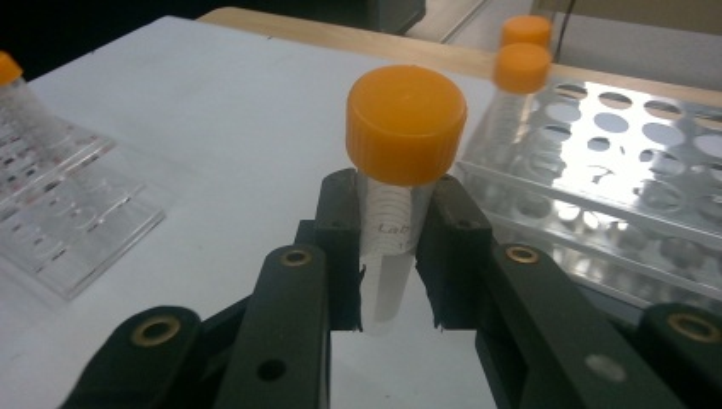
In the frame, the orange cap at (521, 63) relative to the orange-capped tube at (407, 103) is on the right.
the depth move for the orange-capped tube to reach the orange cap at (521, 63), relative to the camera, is farther
